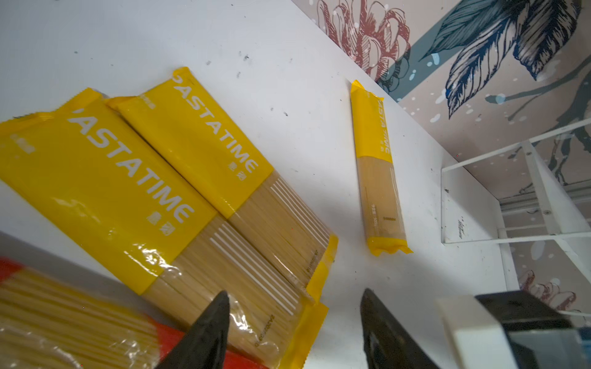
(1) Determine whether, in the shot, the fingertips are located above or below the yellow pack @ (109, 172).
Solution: Below.
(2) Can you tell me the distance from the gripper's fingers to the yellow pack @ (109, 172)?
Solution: Approximately 0.172 metres.
